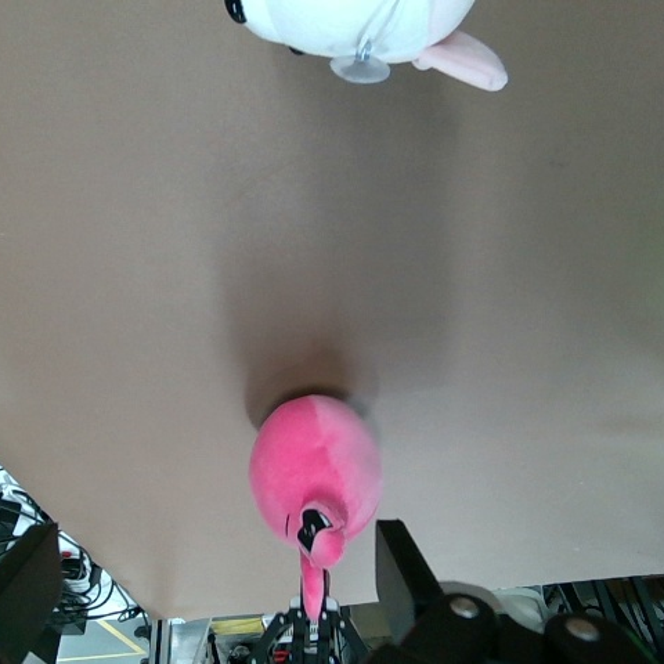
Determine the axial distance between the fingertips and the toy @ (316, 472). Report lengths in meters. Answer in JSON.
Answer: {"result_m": 0.347}
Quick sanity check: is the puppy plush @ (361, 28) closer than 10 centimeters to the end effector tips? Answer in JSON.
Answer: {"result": false}
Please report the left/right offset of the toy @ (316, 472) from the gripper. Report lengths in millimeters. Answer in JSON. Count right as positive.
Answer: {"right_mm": 75}
